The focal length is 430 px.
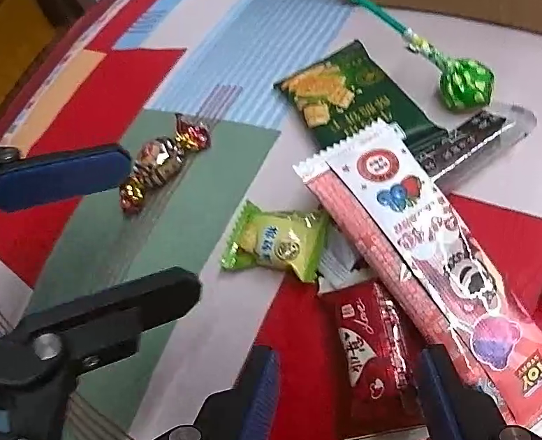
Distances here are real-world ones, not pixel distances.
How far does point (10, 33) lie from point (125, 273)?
1038 millimetres

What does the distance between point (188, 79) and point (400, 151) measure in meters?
0.169

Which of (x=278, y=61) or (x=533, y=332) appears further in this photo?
(x=278, y=61)

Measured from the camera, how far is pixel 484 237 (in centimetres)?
14.8

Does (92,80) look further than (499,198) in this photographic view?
Yes

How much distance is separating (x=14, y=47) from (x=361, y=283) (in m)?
1.145

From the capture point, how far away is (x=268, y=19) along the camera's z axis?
0.268 metres

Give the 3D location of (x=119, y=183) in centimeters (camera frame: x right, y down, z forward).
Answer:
(-5.9, -1.4, 16.0)

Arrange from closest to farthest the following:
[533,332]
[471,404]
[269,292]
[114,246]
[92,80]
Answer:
[471,404] → [533,332] → [269,292] → [114,246] → [92,80]

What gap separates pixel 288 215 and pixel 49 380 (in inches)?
4.29

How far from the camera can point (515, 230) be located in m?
0.145

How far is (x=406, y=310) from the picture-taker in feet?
0.425

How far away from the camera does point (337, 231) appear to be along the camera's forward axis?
0.510 feet

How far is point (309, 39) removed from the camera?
0.793 feet

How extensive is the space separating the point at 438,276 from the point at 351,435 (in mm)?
60

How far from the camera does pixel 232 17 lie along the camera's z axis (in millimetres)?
287

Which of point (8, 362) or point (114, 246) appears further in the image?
point (114, 246)

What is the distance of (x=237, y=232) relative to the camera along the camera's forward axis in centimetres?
17.7

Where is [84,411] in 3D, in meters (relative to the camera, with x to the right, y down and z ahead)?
(-0.092, 0.087, 0.177)

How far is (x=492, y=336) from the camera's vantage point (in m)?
0.118

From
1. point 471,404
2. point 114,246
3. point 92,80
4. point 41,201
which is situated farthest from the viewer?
point 92,80

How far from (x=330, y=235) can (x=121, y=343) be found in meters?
0.085

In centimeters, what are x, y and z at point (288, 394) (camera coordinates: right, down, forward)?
(0.5, 6.3, 14.8)
